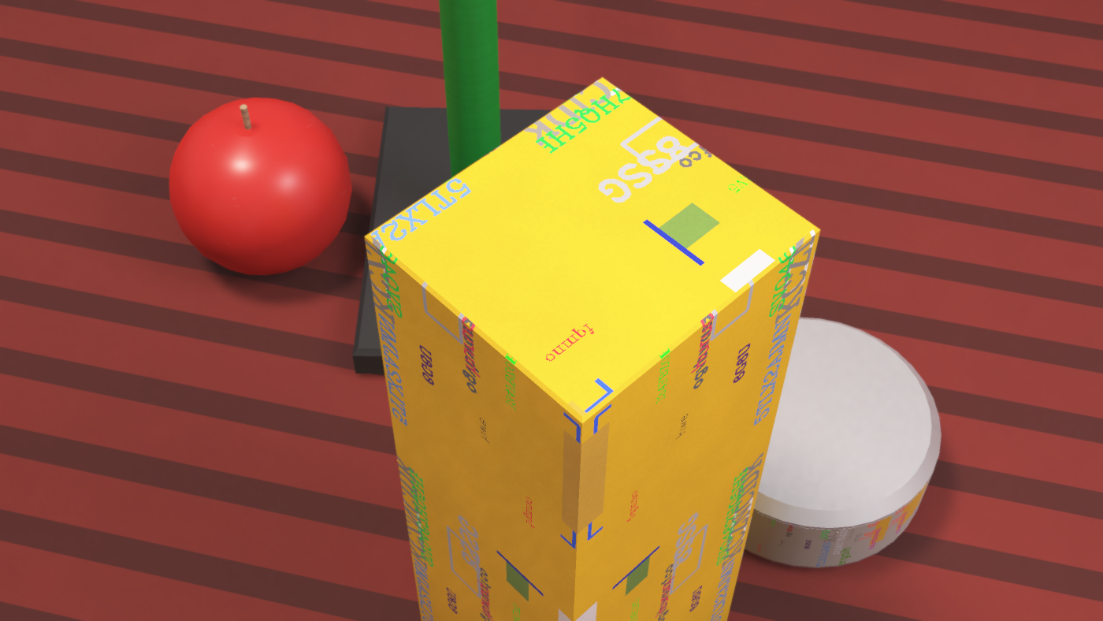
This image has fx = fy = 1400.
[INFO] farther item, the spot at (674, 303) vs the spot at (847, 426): spot at (847, 426)
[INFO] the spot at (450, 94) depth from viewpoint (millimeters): 486
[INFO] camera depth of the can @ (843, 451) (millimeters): 459
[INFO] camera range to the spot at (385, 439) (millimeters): 502
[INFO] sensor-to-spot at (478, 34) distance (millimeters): 461
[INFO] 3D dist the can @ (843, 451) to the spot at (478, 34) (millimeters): 182
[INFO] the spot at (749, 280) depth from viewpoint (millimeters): 294
